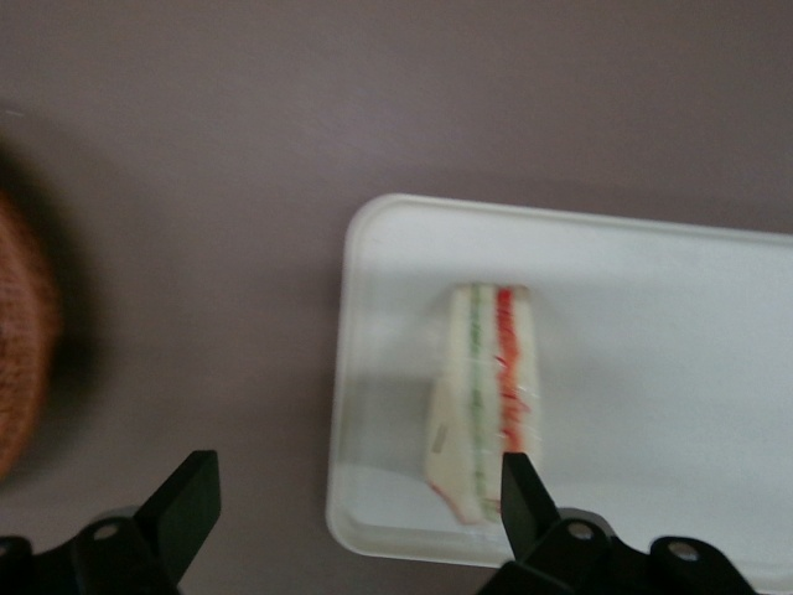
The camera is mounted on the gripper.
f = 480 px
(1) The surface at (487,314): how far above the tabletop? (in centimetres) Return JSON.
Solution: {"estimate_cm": 2.3}
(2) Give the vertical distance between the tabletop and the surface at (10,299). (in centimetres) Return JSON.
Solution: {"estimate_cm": 5.7}
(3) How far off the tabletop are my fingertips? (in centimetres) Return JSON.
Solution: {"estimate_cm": 17.4}
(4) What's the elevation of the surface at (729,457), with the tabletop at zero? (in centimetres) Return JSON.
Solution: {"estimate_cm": 0.0}
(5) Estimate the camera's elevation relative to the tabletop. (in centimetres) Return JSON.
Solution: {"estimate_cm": 32.2}
